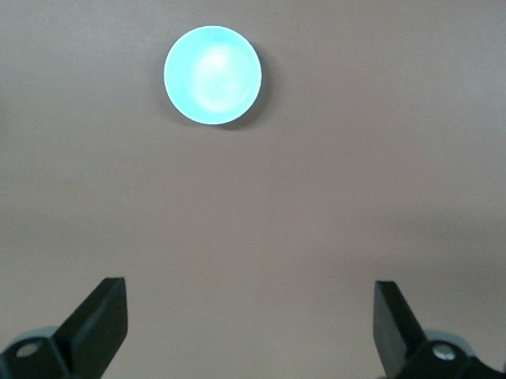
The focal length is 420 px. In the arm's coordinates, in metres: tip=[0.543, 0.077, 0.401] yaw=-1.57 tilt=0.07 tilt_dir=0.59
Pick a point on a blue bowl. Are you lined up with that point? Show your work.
Blue bowl: at (213, 75)
Going straight down, the gripper lands at: (282, 163)
Gap right in the picture ≈ -0.090 m
Gap up in the picture ≈ 0.118 m
Picture right, in the arm's axes = (cos(yaw), sin(yaw)) = (cos(-1.57), sin(-1.57)) = (0.001, -1.000)
Picture up, in the arm's axes = (-sin(yaw), cos(yaw)) = (1.000, 0.001)
Move = gap right × picture right + gap up × picture up = -0.090 × (0.001, -1.000) + 0.118 × (1.000, 0.001) = (0.118, 0.090) m
New position = tip + move = (0.543, 0.077) + (0.118, 0.090) = (0.661, 0.167) m
Length of the move = √(0.118² + 0.090²) = 0.148 m
Lined up (within 0.02 m)? 0.148 ≥ 0.02, so no
